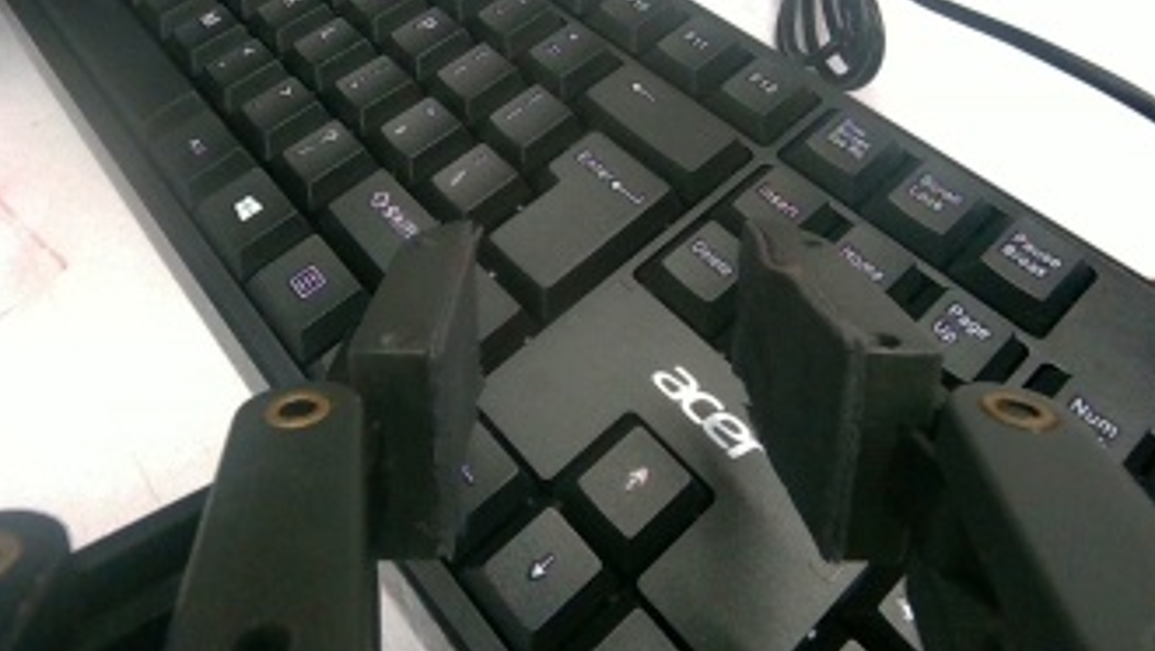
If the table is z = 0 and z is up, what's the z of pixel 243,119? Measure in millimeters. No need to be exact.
19
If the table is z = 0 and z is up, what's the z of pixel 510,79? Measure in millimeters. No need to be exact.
22
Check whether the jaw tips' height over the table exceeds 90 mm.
No
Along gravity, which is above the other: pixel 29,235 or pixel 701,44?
pixel 701,44
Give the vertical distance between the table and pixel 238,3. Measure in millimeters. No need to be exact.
18
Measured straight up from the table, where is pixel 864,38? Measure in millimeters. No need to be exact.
20
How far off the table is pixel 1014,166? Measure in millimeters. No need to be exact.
0
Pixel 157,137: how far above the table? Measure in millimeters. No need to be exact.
18
